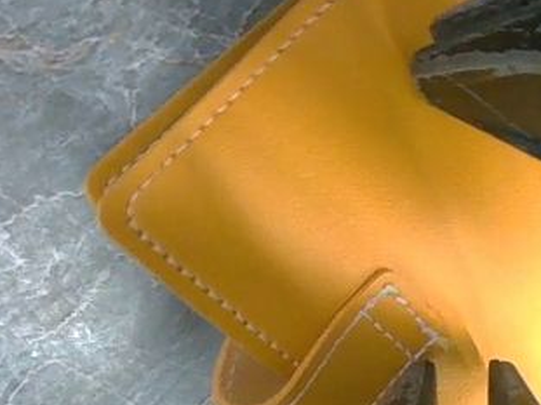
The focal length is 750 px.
Going by depth from the camera, is the surface at x=533, y=117 the nearer one relative to the surface at x=87, y=35?
Answer: yes
i need the depth for the surface at x=531, y=80
Measure in centimeters. Roughly is fine. Leave out the unit.
Answer: 10
Give me the range from the camera to the surface at x=54, y=106. Measure in centimeters. Roughly is fine. Leave out the unit.
Answer: 14
Estimate the distance from the camera to the surface at x=454, y=239. Measure in centimeters. Roughly is fine. Leave out the unit.
Answer: 14
I want to know how far the surface at x=185, y=18 is from the camera. Measure in centimeters. Roughly is fine. Leave out the unit.
Answer: 14
